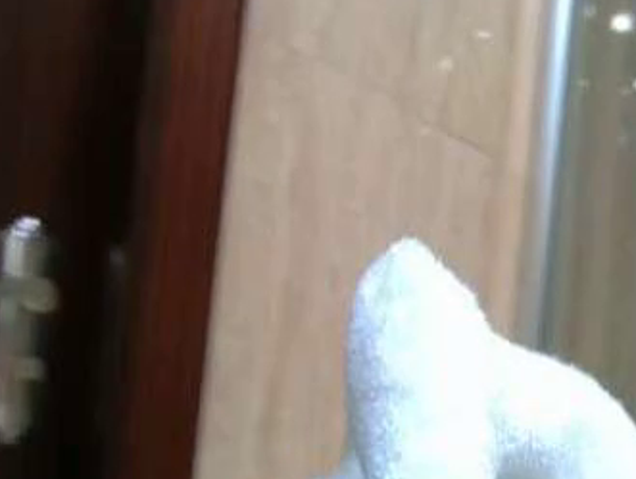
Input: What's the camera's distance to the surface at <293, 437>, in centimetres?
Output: 62.5
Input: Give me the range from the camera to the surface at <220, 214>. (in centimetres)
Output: 56.1
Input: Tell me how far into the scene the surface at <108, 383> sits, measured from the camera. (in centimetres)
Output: 53.5
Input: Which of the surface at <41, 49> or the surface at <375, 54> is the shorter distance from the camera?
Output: surface at <41, 49>
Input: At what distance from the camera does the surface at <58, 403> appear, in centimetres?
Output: 57.6
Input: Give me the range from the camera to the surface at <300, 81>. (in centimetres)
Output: 63.4
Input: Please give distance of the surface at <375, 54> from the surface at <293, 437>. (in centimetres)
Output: 32.0
